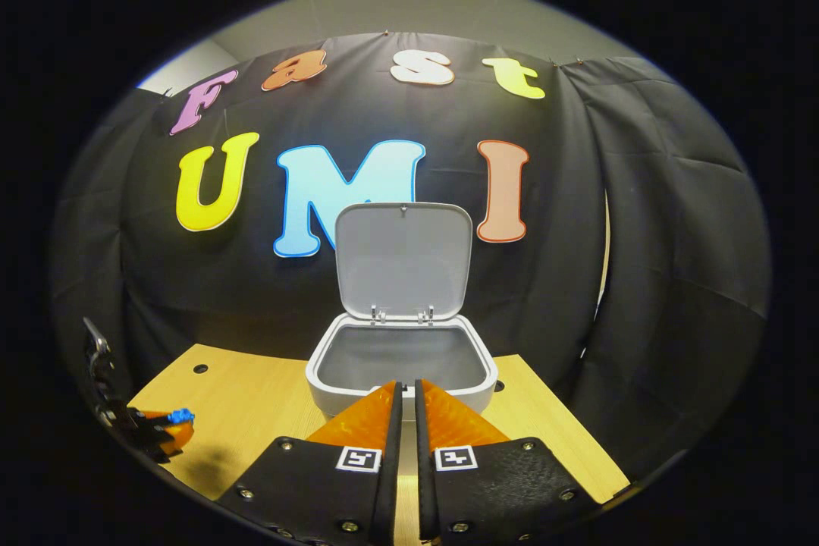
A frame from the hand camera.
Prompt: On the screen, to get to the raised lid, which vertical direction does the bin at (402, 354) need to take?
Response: up

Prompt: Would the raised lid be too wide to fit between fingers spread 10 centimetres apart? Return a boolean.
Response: true

